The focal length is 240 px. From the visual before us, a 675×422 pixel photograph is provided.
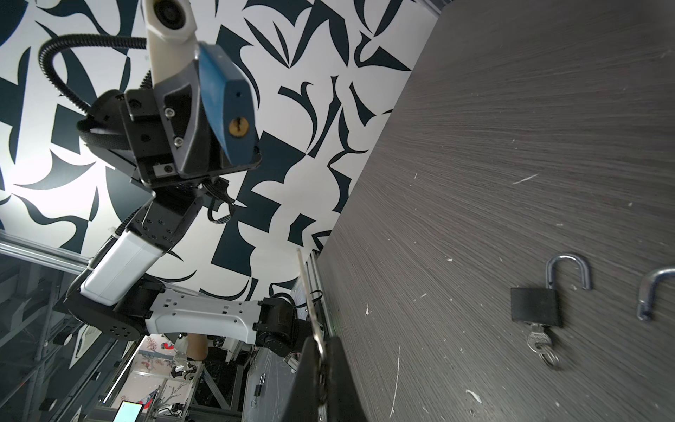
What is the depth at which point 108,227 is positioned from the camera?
0.668 m

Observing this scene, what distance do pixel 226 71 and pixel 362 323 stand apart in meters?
0.414

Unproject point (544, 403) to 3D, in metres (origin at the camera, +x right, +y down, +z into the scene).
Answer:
(0.173, 0.137, 0.182)

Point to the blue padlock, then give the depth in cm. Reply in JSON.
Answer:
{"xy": [226, 106], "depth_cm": 10.9}

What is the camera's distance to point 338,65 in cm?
64.1

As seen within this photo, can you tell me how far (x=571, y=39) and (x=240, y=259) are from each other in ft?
2.687

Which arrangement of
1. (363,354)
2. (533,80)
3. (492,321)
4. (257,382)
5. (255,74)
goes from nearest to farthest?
(492,321)
(533,80)
(363,354)
(255,74)
(257,382)

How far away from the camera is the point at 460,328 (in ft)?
0.853

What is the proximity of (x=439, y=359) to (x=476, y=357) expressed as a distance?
0.045 meters

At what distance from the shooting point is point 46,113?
56.2 centimetres

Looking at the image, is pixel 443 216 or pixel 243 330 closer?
pixel 443 216

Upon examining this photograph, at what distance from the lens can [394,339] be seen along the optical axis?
33.9 centimetres

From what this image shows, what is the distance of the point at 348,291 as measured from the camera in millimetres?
501

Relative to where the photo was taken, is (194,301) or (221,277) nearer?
(194,301)

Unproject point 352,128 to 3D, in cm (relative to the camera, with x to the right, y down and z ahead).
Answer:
(9.0, -23.6, 70.1)

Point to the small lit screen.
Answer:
(128, 410)

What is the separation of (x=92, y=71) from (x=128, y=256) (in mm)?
502

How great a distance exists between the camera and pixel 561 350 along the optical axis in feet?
0.604

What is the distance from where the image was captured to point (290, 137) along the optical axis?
683 millimetres
